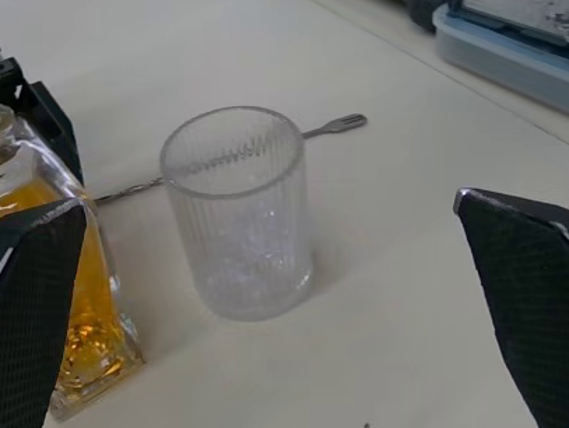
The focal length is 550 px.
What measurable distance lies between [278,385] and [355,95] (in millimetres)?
248

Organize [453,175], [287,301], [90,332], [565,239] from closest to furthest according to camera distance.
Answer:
[565,239] < [90,332] < [287,301] < [453,175]

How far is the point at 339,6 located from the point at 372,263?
32.2cm

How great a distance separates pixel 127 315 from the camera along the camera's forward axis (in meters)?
0.302

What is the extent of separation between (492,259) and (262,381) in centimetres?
19.7

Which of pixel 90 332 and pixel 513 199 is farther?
pixel 90 332

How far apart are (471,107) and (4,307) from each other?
404 millimetres

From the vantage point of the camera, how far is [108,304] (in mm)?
246

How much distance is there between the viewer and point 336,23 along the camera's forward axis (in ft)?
1.702

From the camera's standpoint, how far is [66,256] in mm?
91

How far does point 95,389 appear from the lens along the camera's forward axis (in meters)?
0.266

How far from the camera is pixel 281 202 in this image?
248 mm

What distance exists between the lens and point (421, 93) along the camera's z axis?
1.424 ft

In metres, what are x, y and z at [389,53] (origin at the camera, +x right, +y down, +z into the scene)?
(0.090, -0.138, 0.476)

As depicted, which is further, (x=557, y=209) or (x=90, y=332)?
(x=90, y=332)

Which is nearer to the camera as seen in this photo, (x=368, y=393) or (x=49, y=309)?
(x=49, y=309)

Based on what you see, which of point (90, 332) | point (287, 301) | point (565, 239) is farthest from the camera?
point (287, 301)

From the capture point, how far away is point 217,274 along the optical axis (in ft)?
0.889

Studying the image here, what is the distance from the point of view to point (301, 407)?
10.38 inches

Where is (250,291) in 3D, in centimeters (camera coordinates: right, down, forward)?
(-1.7, 3.9, 27.9)

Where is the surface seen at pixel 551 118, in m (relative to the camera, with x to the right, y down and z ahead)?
(0.185, -0.067, 0.399)

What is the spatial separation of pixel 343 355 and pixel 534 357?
0.661 feet

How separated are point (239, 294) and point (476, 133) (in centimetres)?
21.8
